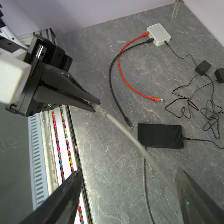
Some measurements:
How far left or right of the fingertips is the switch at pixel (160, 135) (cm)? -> right by 10.4
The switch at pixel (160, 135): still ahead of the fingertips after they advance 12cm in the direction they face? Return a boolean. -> true
